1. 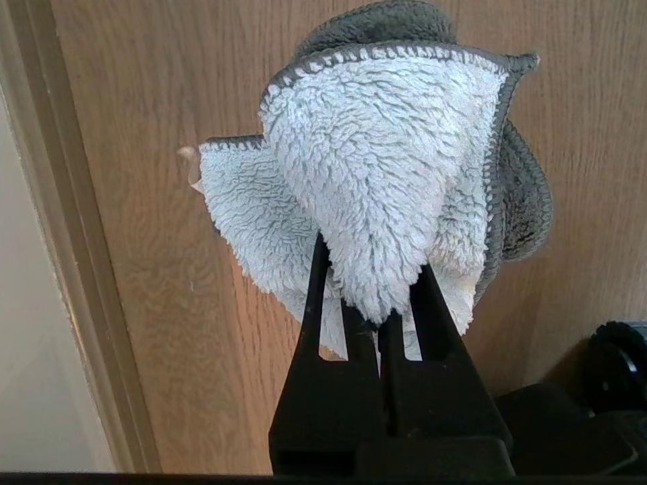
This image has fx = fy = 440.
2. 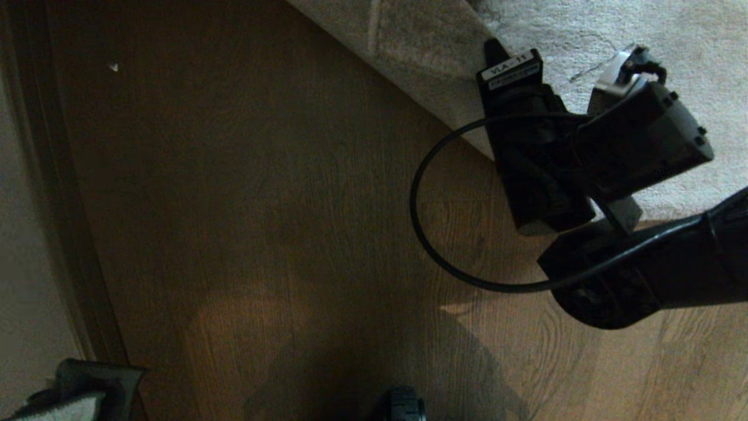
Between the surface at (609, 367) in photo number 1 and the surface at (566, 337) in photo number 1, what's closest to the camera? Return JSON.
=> {"value": "surface at (609, 367) in photo number 1"}
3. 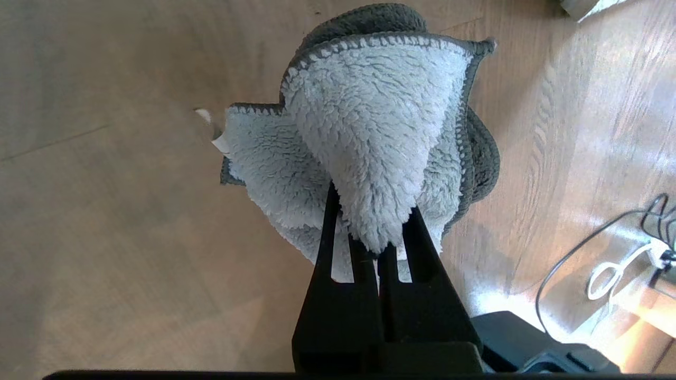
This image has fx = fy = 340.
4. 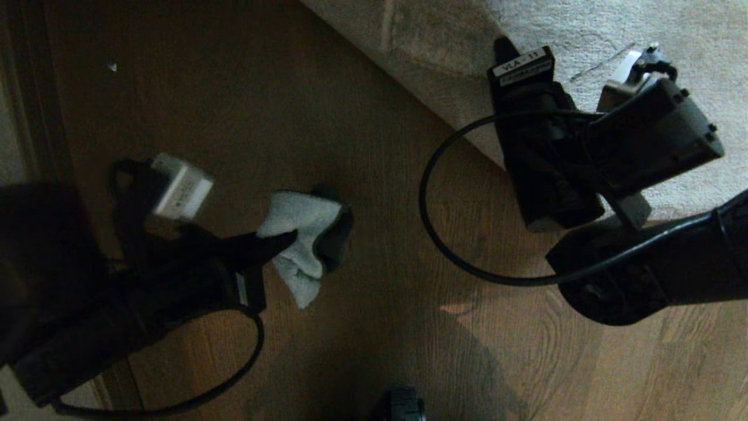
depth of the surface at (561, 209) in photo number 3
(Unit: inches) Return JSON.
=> {"value_in": 26.1}
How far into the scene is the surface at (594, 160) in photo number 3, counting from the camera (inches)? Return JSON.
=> {"value_in": 24.3}
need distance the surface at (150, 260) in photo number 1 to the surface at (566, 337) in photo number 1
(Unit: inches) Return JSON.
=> {"value_in": 20.2}
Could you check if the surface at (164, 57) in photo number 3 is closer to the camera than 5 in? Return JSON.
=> {"value": false}
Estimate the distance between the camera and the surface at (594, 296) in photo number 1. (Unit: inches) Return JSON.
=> {"value_in": 20.1}
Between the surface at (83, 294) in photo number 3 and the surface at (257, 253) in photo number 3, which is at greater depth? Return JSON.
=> {"value": "surface at (257, 253) in photo number 3"}
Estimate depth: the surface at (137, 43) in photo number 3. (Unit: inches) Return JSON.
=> {"value_in": 9.2}
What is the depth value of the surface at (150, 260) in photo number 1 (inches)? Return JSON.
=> {"value_in": 20.3}
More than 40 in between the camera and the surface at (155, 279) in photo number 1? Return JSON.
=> {"value": false}
